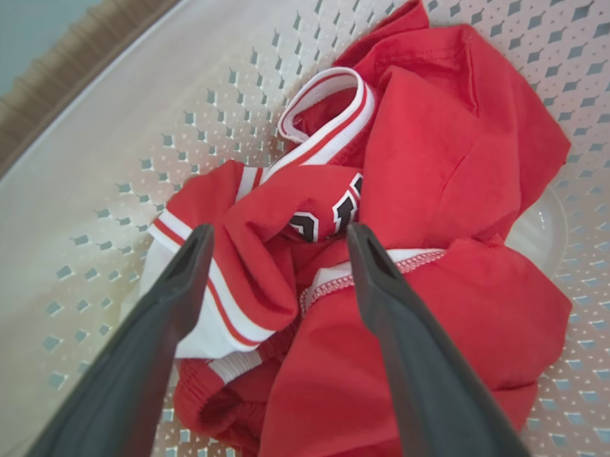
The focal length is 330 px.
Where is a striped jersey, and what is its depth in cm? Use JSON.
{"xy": [244, 271], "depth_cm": 14.2}
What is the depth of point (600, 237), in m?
0.183
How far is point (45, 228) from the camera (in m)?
0.110
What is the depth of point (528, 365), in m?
0.147
